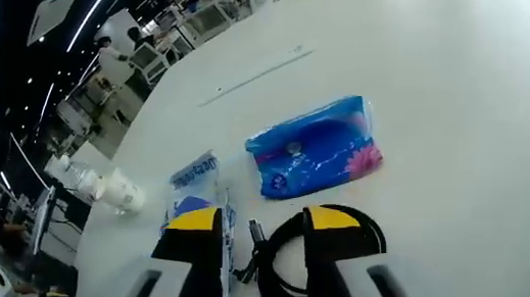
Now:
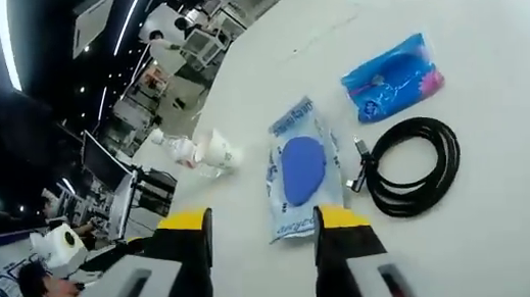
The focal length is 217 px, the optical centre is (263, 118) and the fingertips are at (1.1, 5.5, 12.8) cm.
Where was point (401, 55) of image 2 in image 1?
[329, 122]
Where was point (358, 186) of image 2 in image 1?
[246, 276]
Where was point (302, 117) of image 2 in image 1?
[203, 175]
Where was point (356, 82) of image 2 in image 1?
[264, 148]
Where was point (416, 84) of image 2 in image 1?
[343, 161]
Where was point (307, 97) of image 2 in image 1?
[211, 152]
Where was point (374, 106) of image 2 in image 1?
[283, 181]
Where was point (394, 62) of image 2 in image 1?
[318, 129]
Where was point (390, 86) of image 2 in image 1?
[308, 158]
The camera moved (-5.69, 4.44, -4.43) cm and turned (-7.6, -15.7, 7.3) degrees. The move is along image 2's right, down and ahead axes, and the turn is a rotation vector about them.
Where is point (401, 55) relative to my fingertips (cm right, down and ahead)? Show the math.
In image 1: (329, 122)
Lens distortion: too large to triangulate
Depth ≈ 22.2 cm
Right of the camera ≈ 17.3 cm
Down from the camera ≈ -7.8 cm
Offset = (right, down, depth) - fingertips = (17.3, -7.8, 22.2) - (1.1, 5.5, 12.8) = (16.2, -13.3, 9.4) cm
Between the fingers? no
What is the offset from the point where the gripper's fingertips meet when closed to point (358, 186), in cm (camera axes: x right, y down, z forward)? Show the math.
In image 1: (246, 276)
Lens distortion: too large to triangulate
Depth ≈ 21.3 cm
Right of the camera ≈ 10.5 cm
Down from the camera ≈ 7.5 cm
Offset = (right, down, depth) - fingertips = (10.5, 7.5, 21.3) - (1.1, 5.5, 12.8) = (9.4, 2.0, 8.5) cm
Between the fingers? no
